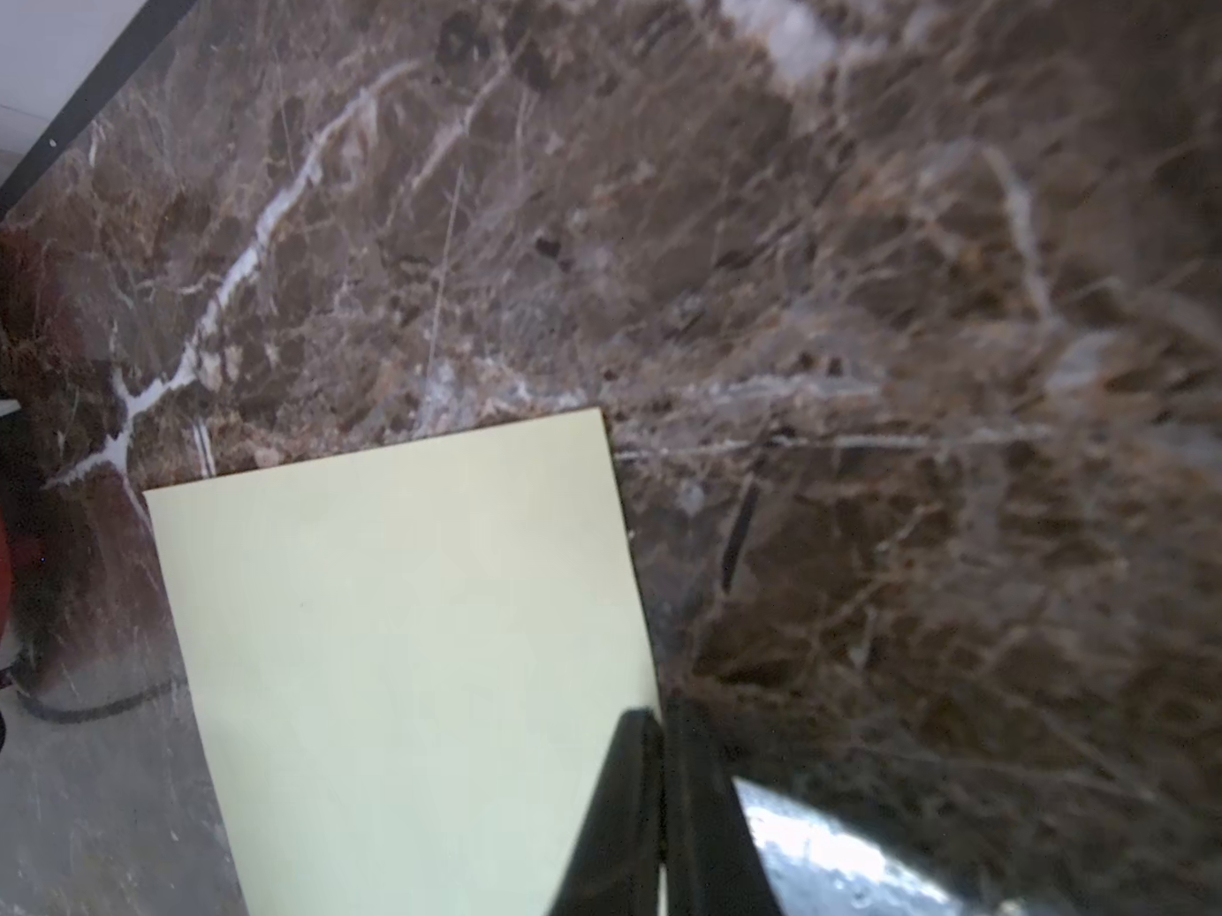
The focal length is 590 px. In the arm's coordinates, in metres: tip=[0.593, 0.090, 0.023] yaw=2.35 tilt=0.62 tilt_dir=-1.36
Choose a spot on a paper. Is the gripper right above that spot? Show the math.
Paper: pixel (405, 590)
Going straight down, the gripper lands at: (667, 736)
Offset right in the picture ≈ -0.071 m
Offset up in the picture ≈ 0.004 m
Picture right, in the arm's axes = (cos(yaw), sin(yaw)) = (cos(2.35), sin(2.35)) = (-0.703, 0.711)
Picture up, in the arm's axes = (-sin(yaw), cos(yaw)) = (-0.711, -0.703)
Move = offset right × picture right + offset up × picture up = -0.071 × (-0.703, 0.711) + 0.004 × (-0.711, -0.703) = (0.047, -0.053) m
New position = tip + move = (0.593, 0.090) + (0.047, -0.053) = (0.640, 0.037) m
Distance to move = √(0.047² + (-0.053)²) = 0.071 m
Lined up (within 0.02 m)? 0.071 ≥ 0.02, so no
